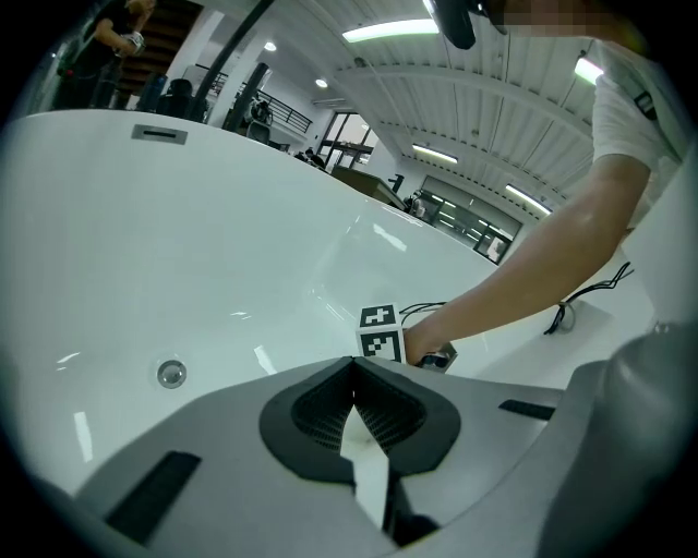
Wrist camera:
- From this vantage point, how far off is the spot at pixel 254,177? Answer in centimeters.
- 31.4 cm
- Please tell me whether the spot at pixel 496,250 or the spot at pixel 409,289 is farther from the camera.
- the spot at pixel 496,250
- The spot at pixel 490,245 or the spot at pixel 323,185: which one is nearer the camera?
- the spot at pixel 323,185
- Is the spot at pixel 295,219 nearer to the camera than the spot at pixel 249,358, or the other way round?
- the spot at pixel 249,358
